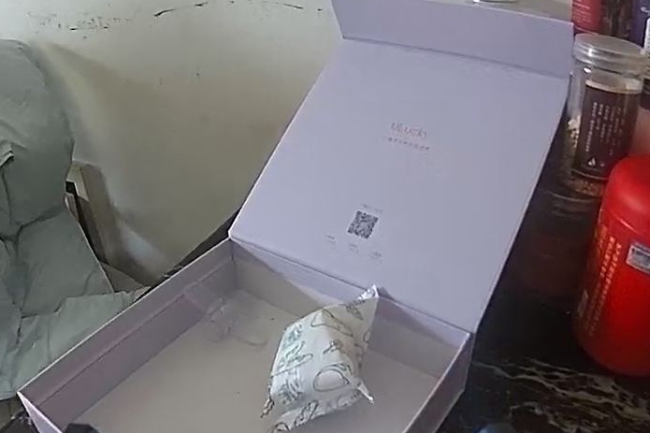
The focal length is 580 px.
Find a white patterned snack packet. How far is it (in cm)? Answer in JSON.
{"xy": [316, 369], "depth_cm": 36.5}
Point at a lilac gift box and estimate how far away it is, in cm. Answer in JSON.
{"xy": [398, 180], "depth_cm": 43.9}
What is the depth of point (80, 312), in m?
0.839
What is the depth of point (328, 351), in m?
0.367
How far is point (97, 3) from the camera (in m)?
0.765
